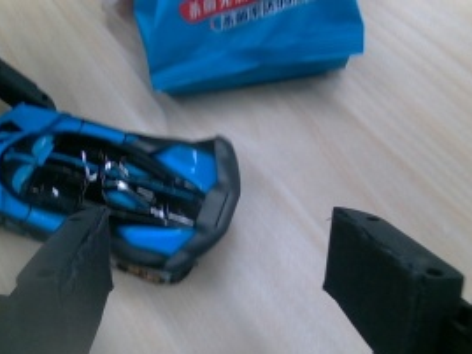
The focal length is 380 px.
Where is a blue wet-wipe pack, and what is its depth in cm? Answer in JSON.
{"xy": [223, 44], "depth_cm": 19.6}
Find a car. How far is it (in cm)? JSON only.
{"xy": [50, 163], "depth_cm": 18.2}
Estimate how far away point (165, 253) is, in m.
0.156
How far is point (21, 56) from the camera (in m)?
0.258
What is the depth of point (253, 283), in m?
0.175
